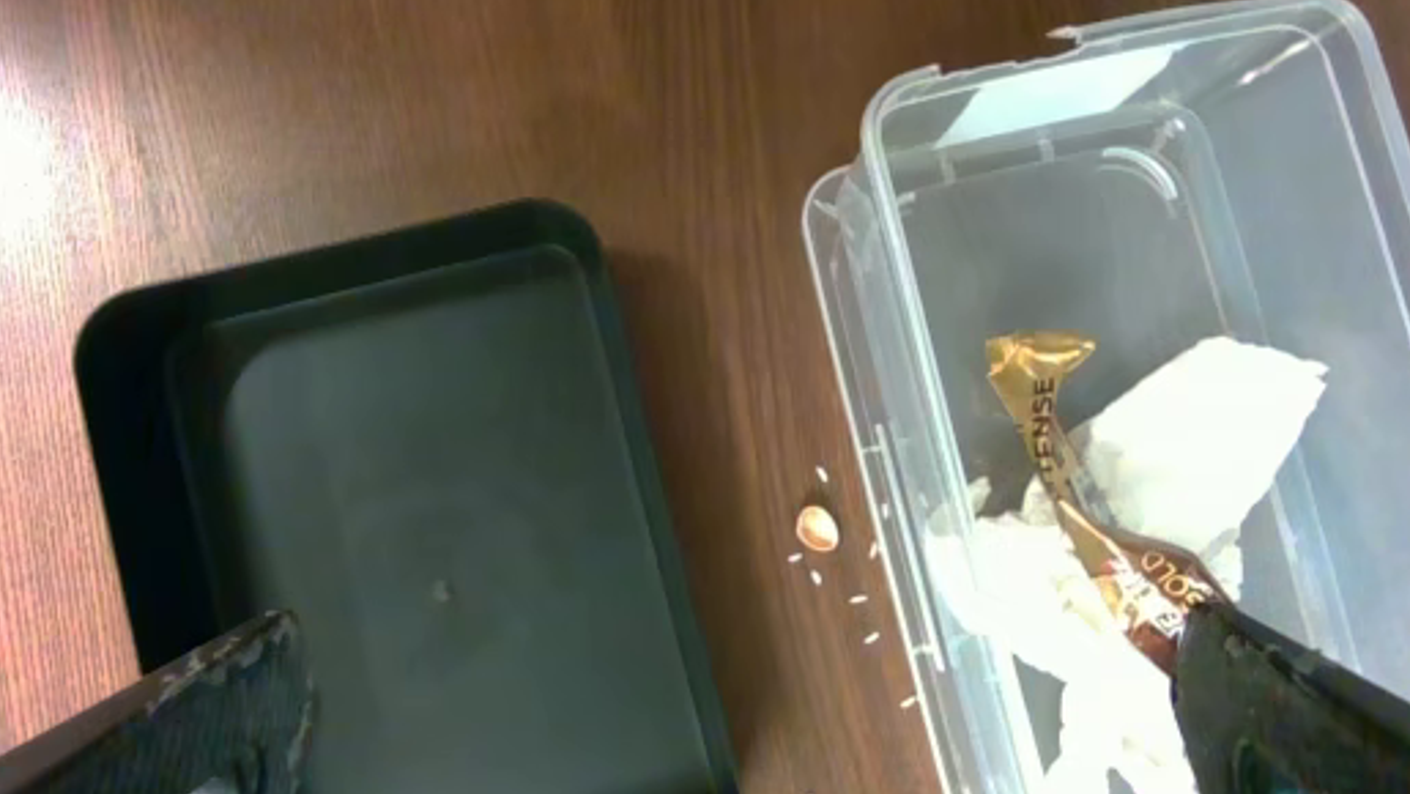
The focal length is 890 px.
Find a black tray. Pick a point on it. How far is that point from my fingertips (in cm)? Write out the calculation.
Where the fingertips would meet: at (744, 657), depth ≈ 9.5 cm
Black tray: at (362, 406), depth ≈ 35.2 cm
Forward = object depth - fingertip depth = 35.2 - 9.5 = 25.7 cm
Right of the fingertips ≈ -15.4 cm
Down from the fingertips ≈ -0.8 cm
Distance = √(forward² + right² + down²) = √(25.7² + (-15.4)² + (-0.8)²) = 30.0 cm
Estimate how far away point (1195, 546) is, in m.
0.363
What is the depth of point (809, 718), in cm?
36.5
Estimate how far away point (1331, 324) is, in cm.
35.4
